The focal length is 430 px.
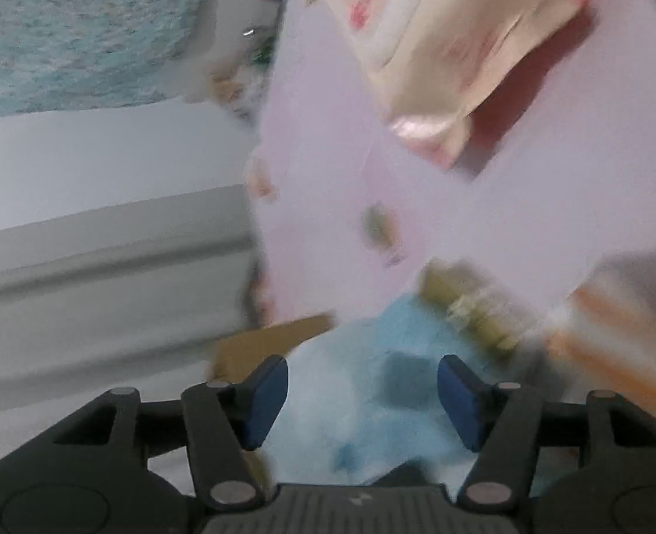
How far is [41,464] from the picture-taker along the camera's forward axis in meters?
0.057

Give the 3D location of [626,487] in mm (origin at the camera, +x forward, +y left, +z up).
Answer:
(49, -46, -34)

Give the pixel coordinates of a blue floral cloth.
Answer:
(64,7)

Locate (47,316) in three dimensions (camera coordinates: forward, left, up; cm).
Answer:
(165.0, 126.7, -21.3)

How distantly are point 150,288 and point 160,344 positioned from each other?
0.852ft

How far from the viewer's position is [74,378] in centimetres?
163.4

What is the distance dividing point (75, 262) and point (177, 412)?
196.6 centimetres

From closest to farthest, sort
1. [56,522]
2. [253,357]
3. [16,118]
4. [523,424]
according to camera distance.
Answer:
[56,522] < [523,424] < [253,357] < [16,118]

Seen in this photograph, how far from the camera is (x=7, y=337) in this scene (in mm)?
1542

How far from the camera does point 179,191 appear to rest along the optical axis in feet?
6.069

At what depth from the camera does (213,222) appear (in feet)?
6.488

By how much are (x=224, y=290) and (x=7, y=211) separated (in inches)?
43.45

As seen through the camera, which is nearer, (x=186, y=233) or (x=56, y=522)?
(x=56, y=522)

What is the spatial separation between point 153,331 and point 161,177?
27.23 inches

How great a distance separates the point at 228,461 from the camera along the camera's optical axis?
6.5 cm

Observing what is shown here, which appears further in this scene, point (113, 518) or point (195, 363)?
point (195, 363)

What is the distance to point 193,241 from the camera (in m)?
1.942

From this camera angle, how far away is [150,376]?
1.758 metres
